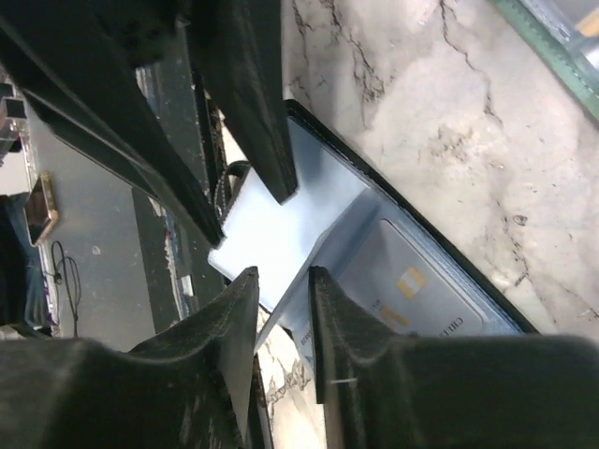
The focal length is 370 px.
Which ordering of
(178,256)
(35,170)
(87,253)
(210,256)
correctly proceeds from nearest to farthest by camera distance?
(210,256) → (178,256) → (87,253) → (35,170)

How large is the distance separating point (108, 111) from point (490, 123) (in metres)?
0.121

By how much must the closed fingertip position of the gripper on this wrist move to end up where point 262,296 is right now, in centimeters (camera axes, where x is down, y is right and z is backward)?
(1.8, -1.6, -5.2)

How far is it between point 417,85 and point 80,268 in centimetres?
49.9

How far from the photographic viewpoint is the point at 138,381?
0.150 feet

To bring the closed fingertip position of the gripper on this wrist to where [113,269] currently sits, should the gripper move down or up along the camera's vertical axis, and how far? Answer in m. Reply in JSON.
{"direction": "down", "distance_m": 0.027}

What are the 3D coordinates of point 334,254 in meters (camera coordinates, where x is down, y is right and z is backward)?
(0.012, 0.014, -0.165)

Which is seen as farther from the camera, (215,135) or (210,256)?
(215,135)

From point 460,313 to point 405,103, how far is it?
0.274 ft

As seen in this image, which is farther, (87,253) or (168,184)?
(87,253)

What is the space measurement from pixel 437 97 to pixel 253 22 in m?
0.072

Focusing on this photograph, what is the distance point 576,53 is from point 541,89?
15 mm

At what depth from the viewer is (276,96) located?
13.0cm

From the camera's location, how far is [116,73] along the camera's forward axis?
0.311 feet

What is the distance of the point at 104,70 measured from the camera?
93 mm

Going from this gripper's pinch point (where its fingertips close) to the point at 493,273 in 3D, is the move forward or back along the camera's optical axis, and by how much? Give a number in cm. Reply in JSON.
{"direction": "back", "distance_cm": 1.8}

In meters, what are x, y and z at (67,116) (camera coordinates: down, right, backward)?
(-0.036, -0.075, -0.116)

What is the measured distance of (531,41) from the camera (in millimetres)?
113

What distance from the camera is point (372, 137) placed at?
159mm

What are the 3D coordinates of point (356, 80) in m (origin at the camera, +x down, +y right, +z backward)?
(-0.065, 0.024, -0.161)

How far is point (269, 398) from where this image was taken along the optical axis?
9.20 inches

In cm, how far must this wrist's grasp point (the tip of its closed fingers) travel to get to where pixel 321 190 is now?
4.6

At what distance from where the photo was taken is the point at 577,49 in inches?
3.89

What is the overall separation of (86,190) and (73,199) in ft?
0.194

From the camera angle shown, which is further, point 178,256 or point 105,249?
point 105,249

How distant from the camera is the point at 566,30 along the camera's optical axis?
9.9cm

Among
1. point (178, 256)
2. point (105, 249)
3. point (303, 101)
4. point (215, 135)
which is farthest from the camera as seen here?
point (105, 249)
